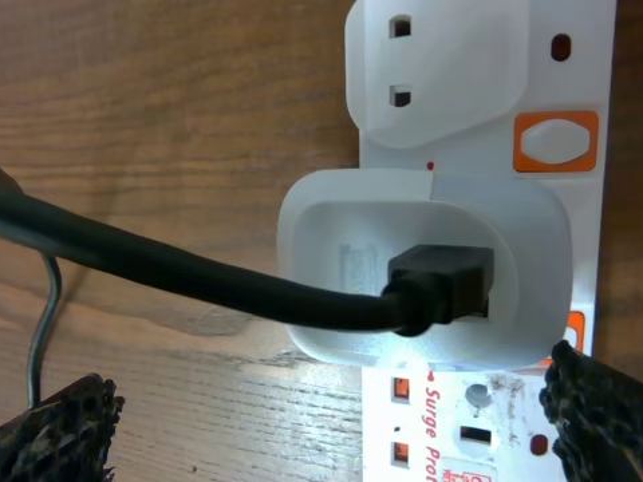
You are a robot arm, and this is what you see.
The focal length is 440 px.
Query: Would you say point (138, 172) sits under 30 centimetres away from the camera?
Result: yes
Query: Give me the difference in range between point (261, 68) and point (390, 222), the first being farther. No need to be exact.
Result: My estimate is 7 centimetres.
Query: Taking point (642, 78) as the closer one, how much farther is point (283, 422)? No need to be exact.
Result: Just about 6 centimetres.
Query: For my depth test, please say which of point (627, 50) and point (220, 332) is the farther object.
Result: point (220, 332)
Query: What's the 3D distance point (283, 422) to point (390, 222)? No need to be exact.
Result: About 12 centimetres.
